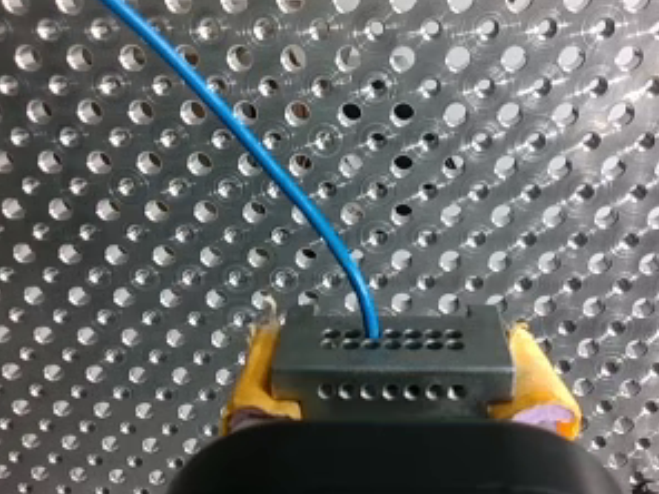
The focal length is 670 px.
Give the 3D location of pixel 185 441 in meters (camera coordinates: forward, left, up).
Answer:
(0.330, 0.069, -0.094)

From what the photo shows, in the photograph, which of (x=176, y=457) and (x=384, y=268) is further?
(x=176, y=457)

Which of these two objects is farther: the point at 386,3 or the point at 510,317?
the point at 510,317

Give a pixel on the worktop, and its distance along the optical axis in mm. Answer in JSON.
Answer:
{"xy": [628, 141], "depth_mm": 246}

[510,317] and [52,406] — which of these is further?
[52,406]

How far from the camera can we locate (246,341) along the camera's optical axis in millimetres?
302

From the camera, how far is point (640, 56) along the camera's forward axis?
0.23m

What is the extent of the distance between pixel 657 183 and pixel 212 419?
0.22 meters

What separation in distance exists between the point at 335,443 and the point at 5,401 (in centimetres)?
30.0

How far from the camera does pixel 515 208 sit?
0.859 ft

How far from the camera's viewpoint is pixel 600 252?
265 millimetres

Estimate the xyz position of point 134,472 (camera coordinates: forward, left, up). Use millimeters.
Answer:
(342, 97, -113)

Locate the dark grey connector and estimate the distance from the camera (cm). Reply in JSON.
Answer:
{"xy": [392, 359], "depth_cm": 11.1}

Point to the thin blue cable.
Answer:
(248,139)

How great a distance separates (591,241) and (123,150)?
0.623 feet

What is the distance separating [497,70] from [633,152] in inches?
2.40

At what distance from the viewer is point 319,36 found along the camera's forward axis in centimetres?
24.6

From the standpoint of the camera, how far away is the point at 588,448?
0.990 ft

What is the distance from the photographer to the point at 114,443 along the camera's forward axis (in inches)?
13.34

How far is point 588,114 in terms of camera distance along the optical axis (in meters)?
0.24
